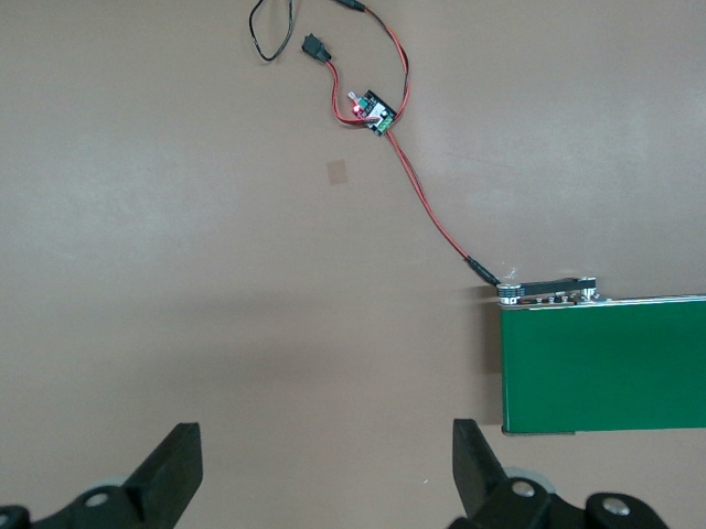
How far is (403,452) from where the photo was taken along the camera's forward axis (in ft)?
1.924

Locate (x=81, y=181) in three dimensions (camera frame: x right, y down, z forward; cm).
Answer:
(-37.7, -12.1, 58.0)

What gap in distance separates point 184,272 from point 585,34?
0.593m

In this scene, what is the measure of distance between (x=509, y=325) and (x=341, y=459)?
29.9 centimetres

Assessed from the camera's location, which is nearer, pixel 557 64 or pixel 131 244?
pixel 557 64

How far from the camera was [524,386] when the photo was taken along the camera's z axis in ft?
1.629

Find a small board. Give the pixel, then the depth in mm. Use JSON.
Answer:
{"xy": [374, 110], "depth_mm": 532}

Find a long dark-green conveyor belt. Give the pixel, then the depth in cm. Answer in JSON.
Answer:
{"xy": [607, 365], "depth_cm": 48.5}

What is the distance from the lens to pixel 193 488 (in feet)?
0.461

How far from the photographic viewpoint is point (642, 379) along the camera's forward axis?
1.583ft

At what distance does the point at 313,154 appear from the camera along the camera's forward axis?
0.554 metres

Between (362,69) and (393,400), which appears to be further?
(393,400)

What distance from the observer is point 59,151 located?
578 mm

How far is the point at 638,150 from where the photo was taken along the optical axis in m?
0.523

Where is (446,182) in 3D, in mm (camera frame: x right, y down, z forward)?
(114, -111, 545)

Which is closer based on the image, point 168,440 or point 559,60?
point 168,440

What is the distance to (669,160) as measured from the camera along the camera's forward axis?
522 mm

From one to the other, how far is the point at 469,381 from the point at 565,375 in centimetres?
12.3

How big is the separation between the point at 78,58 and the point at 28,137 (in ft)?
0.420
